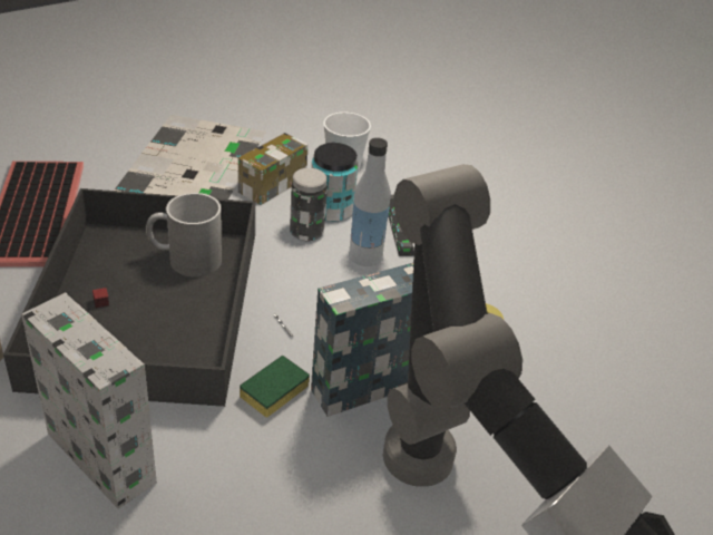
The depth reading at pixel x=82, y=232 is 151 centimetres.
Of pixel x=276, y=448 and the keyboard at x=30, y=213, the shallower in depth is pixel x=276, y=448.
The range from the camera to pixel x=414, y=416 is 108 centimetres.
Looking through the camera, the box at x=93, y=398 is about 99 centimetres away.
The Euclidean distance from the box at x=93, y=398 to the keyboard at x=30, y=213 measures 65 centimetres.
